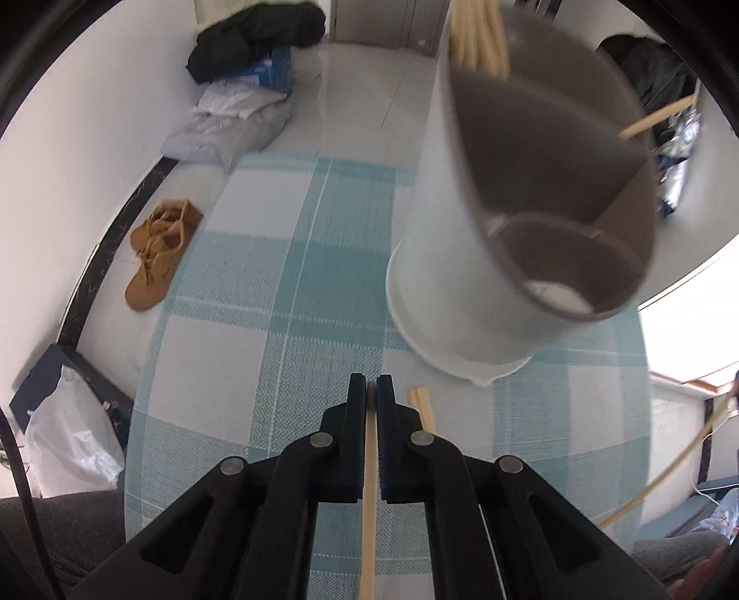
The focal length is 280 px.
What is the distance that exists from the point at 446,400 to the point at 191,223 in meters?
0.743

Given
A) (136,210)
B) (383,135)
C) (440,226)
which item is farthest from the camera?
(383,135)

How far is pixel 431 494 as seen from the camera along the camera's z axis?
62 mm

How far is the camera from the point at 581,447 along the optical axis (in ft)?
0.513

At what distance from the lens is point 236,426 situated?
0.471 feet

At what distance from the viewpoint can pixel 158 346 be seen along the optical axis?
0.153m

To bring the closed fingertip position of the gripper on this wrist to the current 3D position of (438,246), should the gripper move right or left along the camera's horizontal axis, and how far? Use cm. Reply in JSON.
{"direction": "right", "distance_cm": 2.9}

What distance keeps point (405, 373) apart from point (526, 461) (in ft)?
0.348

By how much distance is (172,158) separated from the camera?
0.732m

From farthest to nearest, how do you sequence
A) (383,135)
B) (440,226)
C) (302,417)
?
(383,135) > (302,417) > (440,226)

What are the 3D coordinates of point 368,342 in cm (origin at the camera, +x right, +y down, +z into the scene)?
(0.0, 1.7, 17.4)

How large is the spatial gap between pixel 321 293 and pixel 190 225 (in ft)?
2.110

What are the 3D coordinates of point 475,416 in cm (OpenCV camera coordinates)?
(6.7, 6.4, 16.1)

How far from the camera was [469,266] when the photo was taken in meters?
0.100

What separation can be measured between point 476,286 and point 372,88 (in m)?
1.512

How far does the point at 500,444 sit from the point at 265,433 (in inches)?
5.67

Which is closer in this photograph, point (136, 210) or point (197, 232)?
point (197, 232)

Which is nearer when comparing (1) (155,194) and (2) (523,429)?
(2) (523,429)

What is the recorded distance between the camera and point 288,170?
22.5 cm

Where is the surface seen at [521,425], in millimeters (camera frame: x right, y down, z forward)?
(103, 74, 161)

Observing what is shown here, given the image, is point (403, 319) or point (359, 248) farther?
point (359, 248)

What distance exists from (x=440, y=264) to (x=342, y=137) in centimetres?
100.8

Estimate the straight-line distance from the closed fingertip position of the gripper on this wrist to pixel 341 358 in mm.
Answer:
41

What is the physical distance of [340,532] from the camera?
126 millimetres

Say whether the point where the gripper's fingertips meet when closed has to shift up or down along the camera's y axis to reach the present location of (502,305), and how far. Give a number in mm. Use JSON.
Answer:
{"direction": "up", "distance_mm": 38}

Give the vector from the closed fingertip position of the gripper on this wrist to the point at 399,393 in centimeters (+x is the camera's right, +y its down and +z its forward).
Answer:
(1.9, 1.2, 3.3)

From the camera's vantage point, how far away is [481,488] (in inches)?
2.55
